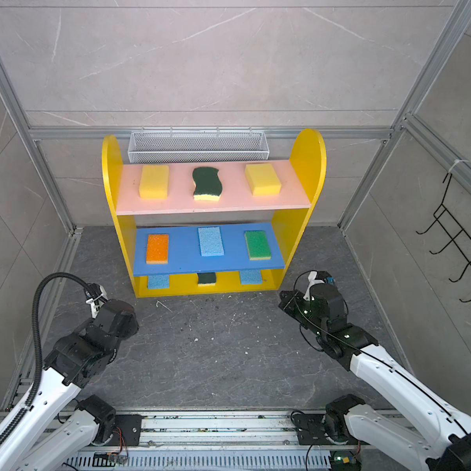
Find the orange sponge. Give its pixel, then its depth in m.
(157, 245), 0.956 m
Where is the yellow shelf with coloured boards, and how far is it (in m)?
(218, 227), 1.006 m
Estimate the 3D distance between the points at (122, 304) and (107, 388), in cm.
37.4
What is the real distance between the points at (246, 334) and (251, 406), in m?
0.206
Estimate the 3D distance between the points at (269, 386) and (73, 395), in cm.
56.6
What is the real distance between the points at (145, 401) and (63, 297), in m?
0.464
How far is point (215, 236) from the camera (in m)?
0.982
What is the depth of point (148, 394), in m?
0.812
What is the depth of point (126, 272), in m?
0.887
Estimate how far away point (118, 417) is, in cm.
76.6
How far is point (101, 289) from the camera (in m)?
0.671
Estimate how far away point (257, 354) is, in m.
0.883
